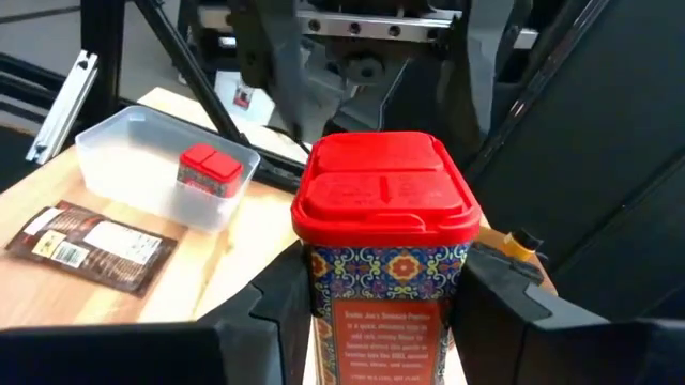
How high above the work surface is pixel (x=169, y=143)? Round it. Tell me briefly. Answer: It's 3cm up.
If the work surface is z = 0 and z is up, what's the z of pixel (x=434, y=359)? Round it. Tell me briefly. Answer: Its height is 26cm.
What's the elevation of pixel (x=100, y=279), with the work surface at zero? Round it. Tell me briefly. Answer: It's 0cm up.
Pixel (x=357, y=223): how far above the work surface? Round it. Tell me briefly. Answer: It's 28cm up.
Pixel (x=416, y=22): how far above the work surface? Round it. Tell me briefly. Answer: It's 32cm up.
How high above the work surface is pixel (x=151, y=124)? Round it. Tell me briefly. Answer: It's 5cm up.
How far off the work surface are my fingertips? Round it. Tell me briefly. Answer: I'd estimate 26cm.
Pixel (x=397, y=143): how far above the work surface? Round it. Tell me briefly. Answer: It's 29cm up.
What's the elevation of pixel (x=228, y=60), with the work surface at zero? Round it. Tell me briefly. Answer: It's 26cm up.
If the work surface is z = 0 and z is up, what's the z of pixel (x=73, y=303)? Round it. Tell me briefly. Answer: Its height is 0cm.
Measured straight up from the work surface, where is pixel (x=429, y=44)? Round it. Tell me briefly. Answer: Its height is 31cm.
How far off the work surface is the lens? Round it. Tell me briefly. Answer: It's 33cm up.
